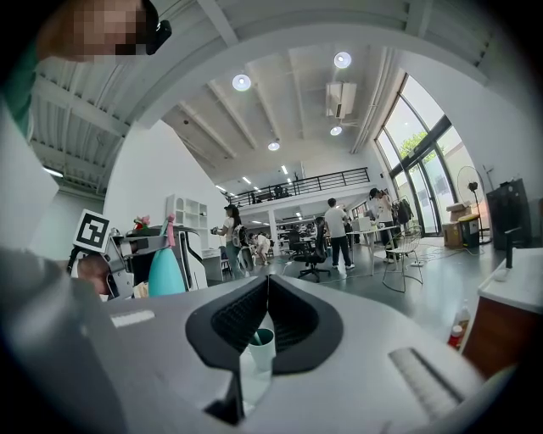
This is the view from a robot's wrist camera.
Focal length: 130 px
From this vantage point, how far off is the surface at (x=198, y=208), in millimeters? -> roughly 2699 mm
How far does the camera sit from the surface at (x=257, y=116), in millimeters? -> roughly 4725 mm
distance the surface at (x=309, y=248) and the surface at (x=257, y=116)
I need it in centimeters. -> roughly 550.6 cm
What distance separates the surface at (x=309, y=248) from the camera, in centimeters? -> roughly 248.2 cm
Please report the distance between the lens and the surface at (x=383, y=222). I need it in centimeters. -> roughly 190.6 cm
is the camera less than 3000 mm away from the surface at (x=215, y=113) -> no
